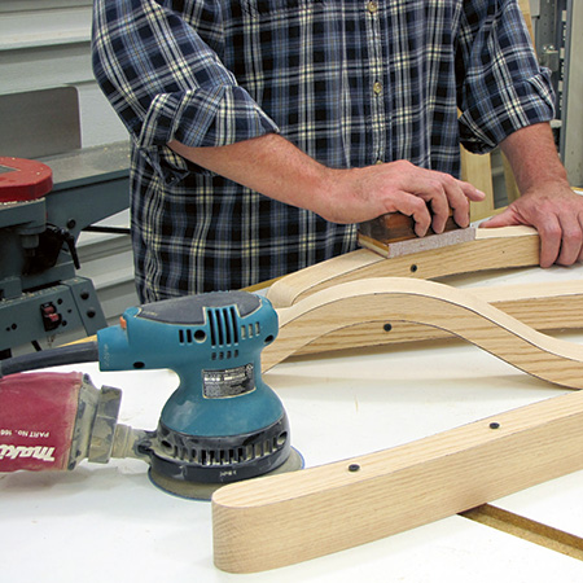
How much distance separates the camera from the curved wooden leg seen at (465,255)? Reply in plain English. The depth is 1.43 m.
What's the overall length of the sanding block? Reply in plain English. 0.13 m, roughly.
